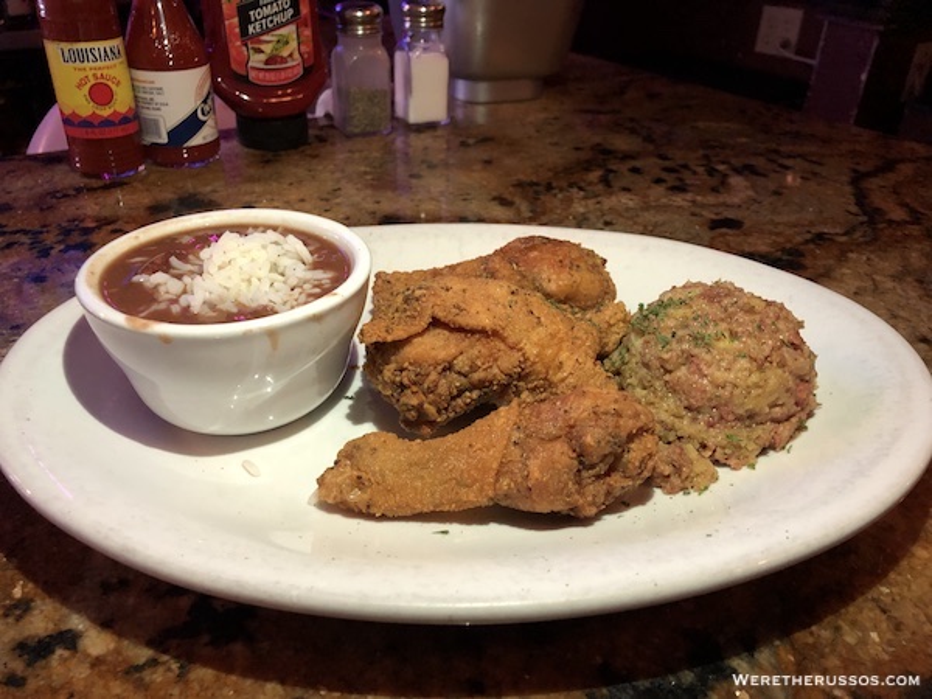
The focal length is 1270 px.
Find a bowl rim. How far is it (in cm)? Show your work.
Location: (212, 221)
Edges: (75, 286), (370, 255)
Apparent size = sqrt((370 - 75)**2 + (286 - 255)**2) = 297 px
Actual size ~ 11.3 cm
Depth = focal length * actual size / apparent size = 1270 * 11.3 / 297 = 48.3 cm
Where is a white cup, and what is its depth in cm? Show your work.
Location: (239, 348)
Edges: (103, 345), (358, 323)
Apparent size = sqrt((358 - 103)**2 + (345 - 323)**2) = 256 px
Actual size ~ 9.1 cm
Depth = focal length * actual size / apparent size = 1270 * 9.1 / 256 = 45.1 cm
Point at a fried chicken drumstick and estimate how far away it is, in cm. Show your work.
Location: (504, 462)
Edges: (320, 486), (656, 440)
Apparent size = sqrt((656 - 320)**2 + (486 - 440)**2) = 339 px
Actual size ~ 11.3 cm
Depth = focal length * actual size / apparent size = 1270 * 11.3 / 339 = 42.3 cm
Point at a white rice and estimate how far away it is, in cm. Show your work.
Location: (239, 275)
Edges: (132, 280), (331, 272)
Apparent size = sqrt((331 - 132)**2 + (280 - 272)**2) = 199 px
Actual size ~ 7.3 cm
Depth = focal length * actual size / apparent size = 1270 * 7.3 / 199 = 46.6 cm
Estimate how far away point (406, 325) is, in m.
0.453
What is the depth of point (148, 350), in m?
0.438
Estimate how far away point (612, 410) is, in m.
0.422
